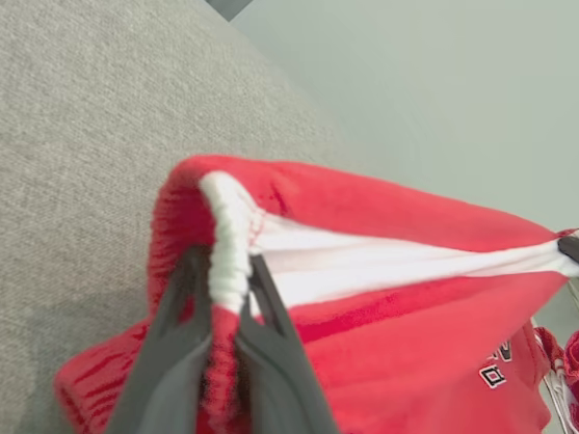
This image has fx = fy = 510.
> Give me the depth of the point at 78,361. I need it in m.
0.117 meters
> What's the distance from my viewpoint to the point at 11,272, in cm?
11.6 centimeters
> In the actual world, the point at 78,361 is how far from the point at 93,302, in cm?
1.9 centimeters
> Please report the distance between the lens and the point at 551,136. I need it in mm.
897 millimeters
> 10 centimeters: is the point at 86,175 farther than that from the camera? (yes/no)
Yes
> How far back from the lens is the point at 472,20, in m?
0.709 meters
